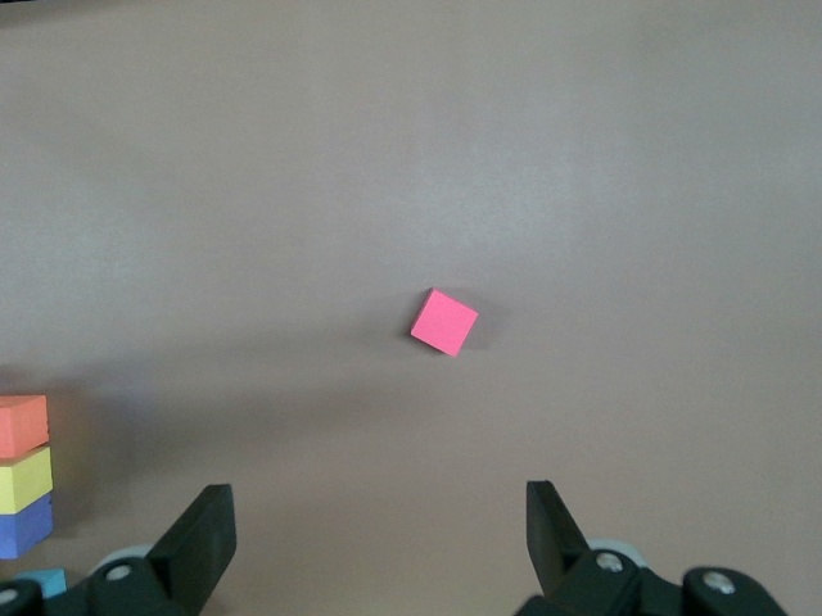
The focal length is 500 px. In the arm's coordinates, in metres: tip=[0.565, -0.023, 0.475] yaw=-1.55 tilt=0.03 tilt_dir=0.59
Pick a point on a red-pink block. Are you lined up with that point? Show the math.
Red-pink block: at (443, 324)
Going straight down, the gripper lands at: (409, 323)
Error right in the picture ~ 0.042 m
Error up in the picture ~ 0.006 m
Picture right, in the arm's axes = (cos(yaw), sin(yaw)) = (cos(-1.55), sin(-1.55)) = (0.021, -1.000)
Picture up, in the arm's axes = (-sin(yaw), cos(yaw)) = (1.000, 0.021)
Move = error right * picture right + error up * picture up = 0.042 * (0.021, -1.000) + 0.006 * (1.000, 0.021) = (0.007, -0.042) m
Goal = tip + move = (0.565, -0.023) + (0.007, -0.042) = (0.572, -0.065) m
Length of the move = sqrt(0.007**2 + (-0.042)**2) = 0.043 m
Lined up (within 0.02 m)? 0.043 >= 0.02, so no
